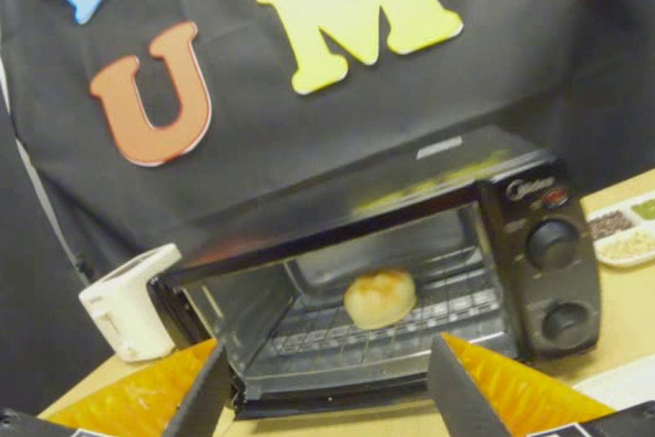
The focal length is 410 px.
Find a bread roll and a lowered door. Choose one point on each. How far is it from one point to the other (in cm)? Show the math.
Bread roll: pixel (380, 299), depth ≈ 37.9 cm
Lowered door: pixel (331, 390), depth ≈ 31.2 cm
Gap in the image plane ≈ 9.1 cm
Depth gap = 37.9 − 31.2 = 6.7 cm
Straight-line distance = √(gap in the image plane² + depth gap²) = √(9.1² + 6.7²) = 11.3 cm
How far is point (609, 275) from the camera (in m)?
0.341
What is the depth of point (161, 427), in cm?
8.2
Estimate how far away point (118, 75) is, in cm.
82.3
